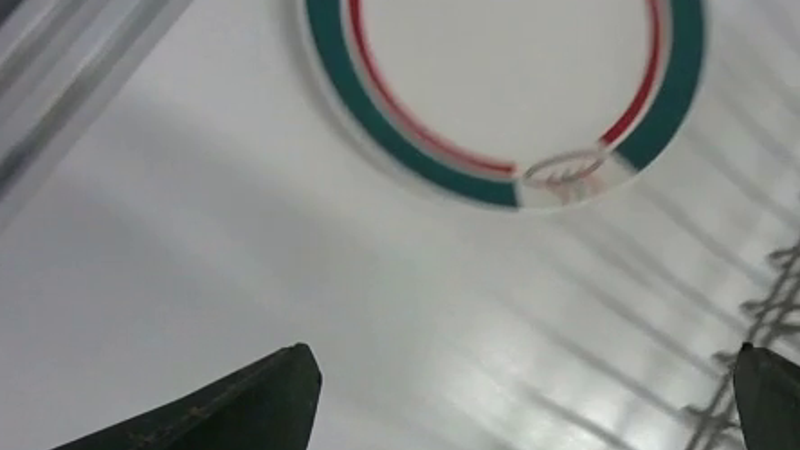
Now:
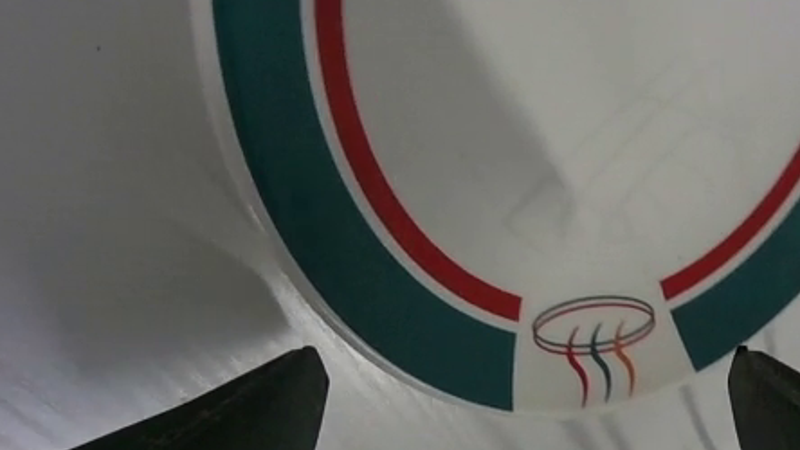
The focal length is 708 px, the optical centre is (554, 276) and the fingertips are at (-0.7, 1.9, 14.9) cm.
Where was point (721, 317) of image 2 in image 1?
[644, 144]
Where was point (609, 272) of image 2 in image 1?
[565, 142]
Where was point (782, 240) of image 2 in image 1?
[667, 92]
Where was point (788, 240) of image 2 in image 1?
[671, 91]
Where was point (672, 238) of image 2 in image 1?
[597, 117]
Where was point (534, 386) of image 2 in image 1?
[529, 200]
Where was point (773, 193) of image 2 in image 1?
[648, 75]
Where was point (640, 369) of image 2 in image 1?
[597, 182]
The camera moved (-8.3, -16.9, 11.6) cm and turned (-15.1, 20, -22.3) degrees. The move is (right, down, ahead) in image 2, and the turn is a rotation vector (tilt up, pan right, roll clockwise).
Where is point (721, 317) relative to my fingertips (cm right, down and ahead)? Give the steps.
Same point in image 1: (644, 144)
Lens distortion: small
Without the rotation = (644, 144) rotated by (15.1, -20, 22.3) degrees = (483, -62)
Disparity in y = -62 − 317 = -379 px
Pixels from centre = -62 − 276 = -338 px
Depth = (focal length × move down − pixels from centre × move ahead) / disparity = (708 × (-16.9) − (-338) × 11.6) / (-379) = (-11965.2 − (-3920.8)) / (-379) = -8044.4 / (-379) = 21.2 cm
Right of the camera = (x − centre x) × depth / focal length = (721 − 554) × 21.2 / 708 = 5.0 cm
Down from the camera = (y − centre y) × depth / focal length = (317 − 276) × 21.2 / 708 = 1.2 cm
From the fingertips = (right, down, depth) − fingertips = (5.0, 1.2, 21.2) − (-0.7, 1.9, 14.9) = (5.7, -0.7, 6.3) cm
If I closed now, would that point be between the fingertips? no
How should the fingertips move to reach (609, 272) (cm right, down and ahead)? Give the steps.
Same point in image 1: (565, 142)
Lens distortion: small
Without the rotation = (565, 142) rotated by (15.1, -20, 22.3) degrees = (402, -110)
Disparity in y = -110 − 272 = -382 px
Pixels from centre = -110 − 276 = -386 px
Depth = (focal length × move down − pixels from centre × move ahead) / disparity = (708 × (-16.9) − (-386) × 11.6) / (-382) = (-11965.2 − (-4477.6)) / (-382) = -7487.6 / (-382) = 19.6 cm
Right of the camera = (x − centre x) × depth / focal length = (609 − 554) × 19.6 / 708 = 1.5 cm
Down from the camera = (y − centre y) × depth / focal length = (272 − 276) × 19.6 / 708 = -0.1 cm
From the fingertips = (right, down, depth) − fingertips = (1.5, -0.1, 19.6) − (-0.7, 1.9, 14.9) = (2.2, -2.0, 4.7) cm
If I closed now, would that point be between the fingertips? no
